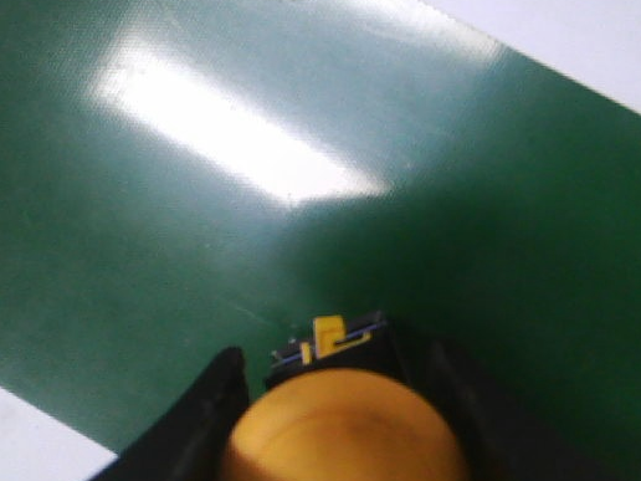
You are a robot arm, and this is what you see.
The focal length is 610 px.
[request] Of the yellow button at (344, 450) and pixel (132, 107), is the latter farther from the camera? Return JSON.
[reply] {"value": true}
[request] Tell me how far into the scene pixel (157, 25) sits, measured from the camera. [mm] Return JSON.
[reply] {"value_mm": 165}
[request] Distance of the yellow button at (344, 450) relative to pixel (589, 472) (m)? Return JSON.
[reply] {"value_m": 0.031}
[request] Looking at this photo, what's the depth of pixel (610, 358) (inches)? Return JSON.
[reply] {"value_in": 6.3}
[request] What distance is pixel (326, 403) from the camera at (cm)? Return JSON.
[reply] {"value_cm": 9.1}
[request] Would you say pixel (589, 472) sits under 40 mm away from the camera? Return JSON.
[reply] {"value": false}
